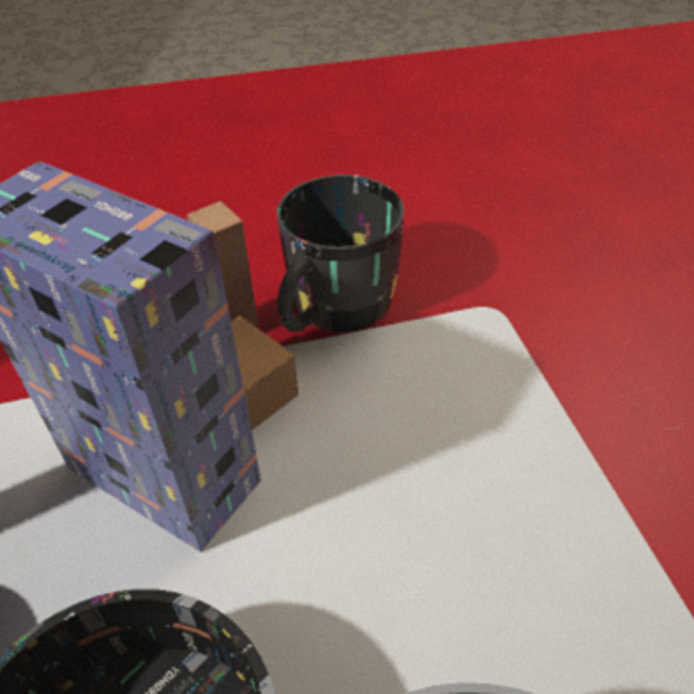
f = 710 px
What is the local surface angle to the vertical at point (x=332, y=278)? 3°
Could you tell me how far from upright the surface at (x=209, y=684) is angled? 90°
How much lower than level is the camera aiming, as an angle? 46°
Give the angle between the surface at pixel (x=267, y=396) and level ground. 90°
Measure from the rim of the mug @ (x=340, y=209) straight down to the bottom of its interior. 7.4 cm
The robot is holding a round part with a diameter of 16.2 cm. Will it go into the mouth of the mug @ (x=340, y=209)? no
